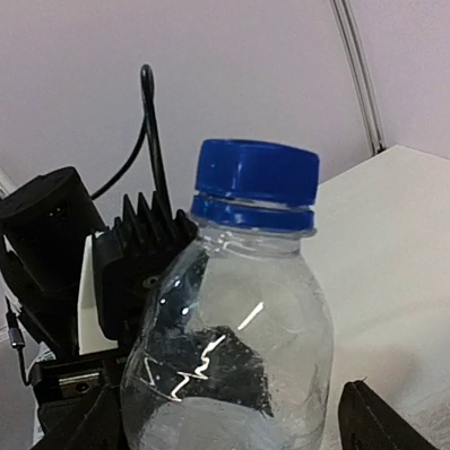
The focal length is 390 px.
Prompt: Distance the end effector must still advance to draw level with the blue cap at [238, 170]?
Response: approximately 1.3 cm

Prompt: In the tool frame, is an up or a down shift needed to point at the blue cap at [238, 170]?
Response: up

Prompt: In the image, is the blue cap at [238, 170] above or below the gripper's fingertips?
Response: above

